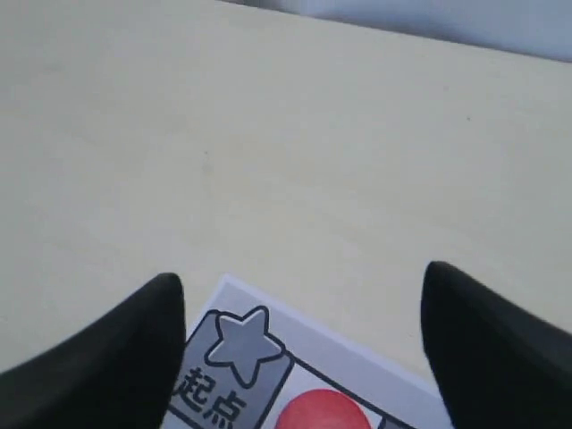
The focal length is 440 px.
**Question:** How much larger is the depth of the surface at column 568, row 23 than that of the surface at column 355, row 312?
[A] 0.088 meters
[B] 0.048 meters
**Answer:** B

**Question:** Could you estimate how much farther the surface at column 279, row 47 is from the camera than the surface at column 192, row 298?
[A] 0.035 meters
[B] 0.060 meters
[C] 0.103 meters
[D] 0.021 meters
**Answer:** C

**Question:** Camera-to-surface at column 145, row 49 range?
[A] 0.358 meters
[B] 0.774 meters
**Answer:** A

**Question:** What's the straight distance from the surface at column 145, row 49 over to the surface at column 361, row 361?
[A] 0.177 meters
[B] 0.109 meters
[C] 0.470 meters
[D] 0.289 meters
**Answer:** D

